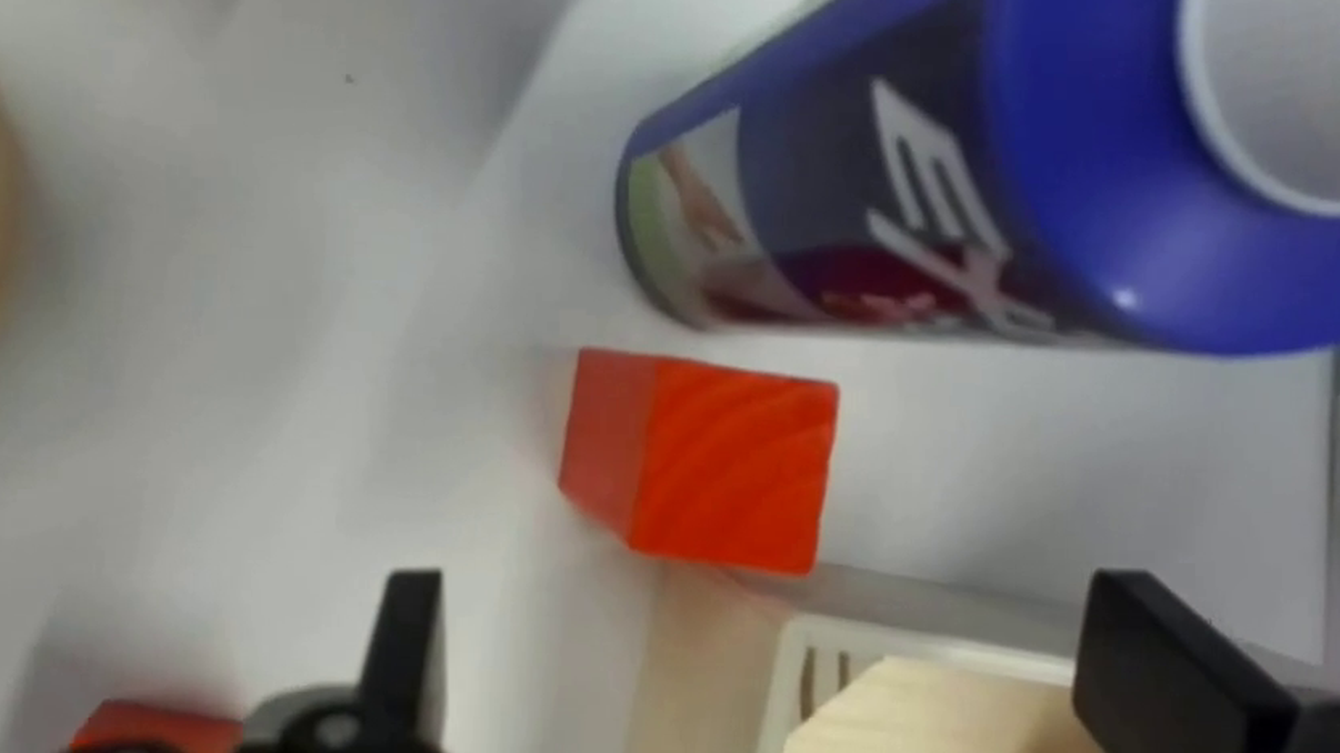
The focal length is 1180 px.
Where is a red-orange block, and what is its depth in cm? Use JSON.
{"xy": [700, 438], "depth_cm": 17.6}
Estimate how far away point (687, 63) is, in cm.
22.6
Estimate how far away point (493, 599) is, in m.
0.234
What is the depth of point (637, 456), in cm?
17.9
